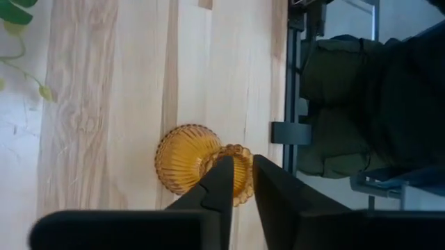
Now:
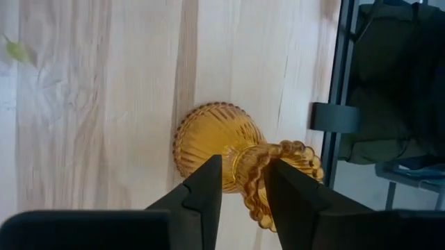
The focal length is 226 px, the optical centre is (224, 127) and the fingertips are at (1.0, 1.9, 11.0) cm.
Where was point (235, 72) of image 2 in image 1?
[208, 101]
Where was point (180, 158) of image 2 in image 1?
[161, 169]
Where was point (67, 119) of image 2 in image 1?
[79, 142]
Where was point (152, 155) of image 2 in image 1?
[143, 167]
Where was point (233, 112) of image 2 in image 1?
[202, 131]
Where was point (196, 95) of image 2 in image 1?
[178, 119]
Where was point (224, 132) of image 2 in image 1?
[195, 147]
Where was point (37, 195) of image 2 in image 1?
[53, 202]
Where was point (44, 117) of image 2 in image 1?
[61, 141]
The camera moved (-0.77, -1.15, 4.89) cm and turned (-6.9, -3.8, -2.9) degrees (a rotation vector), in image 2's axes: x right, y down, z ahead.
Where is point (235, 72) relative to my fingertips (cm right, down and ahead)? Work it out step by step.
In image 1: (208, 101)
Lens distortion: small
Corrected for the turn = (208, 101) rotated by (6.9, 3.8, 2.9) degrees = (225, 73)
Parallax in x = 225 − 235 = -10 px
Pixels from centre = 225 − 224 = 1 px
Depth = (focal length × move right − pixels from centre × move ahead) ÷ parallax = (226 × (-0.77) − 1 × 4.89) ÷ (-10) = (-174.02 − 4.89) ÷ (-10) = -178.91 ÷ (-10) = 17.9 cm
Right of the camera = (x − centre x) × depth ÷ focal length = (235 − 224) × 17.9 ÷ 226 = 0.9 cm
Down from the camera = (y − centre y) × depth ÷ focal length = (72 − 127) × 17.9 ÷ 226 = -4.4 cm
From the fingertips = (right, down, depth) − fingertips = (0.9, -4.4, 17.9) − (1.0, 1.9, 11.0) = (-0.1, -6.3, 6.9) cm
Between the fingers? no
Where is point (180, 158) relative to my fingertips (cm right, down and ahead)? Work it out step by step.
In image 1: (161, 169)
Lens distortion: small
Corrected for the turn = (161, 169) rotated by (6.9, 3.8, 2.9) degrees = (176, 138)
Parallax in y = 138 − 158 = -20 px
Pixels from centre = 138 − 127 = 11 px
Depth = (focal length × move down − pixels from centre × move ahead) ÷ parallax = (226 × (-1.15) − 11 × 4.89) ÷ (-20) = (-259.9 − 53.79) ÷ (-20) = -313.69 ÷ (-20) = 15.7 cm
Right of the camera = (x − centre x) × depth ÷ focal length = (180 − 224) × 15.7 ÷ 226 = -3.1 cm
Down from the camera = (y − centre y) × depth ÷ focal length = (158 − 127) × 15.7 ÷ 226 = 2.2 cm
From the fingertips = (right, down, depth) − fingertips = (-3.1, 2.2, 15.7) − (1.0, 1.9, 11.0) = (-4.1, 0.3, 4.7) cm
Between the fingers? no
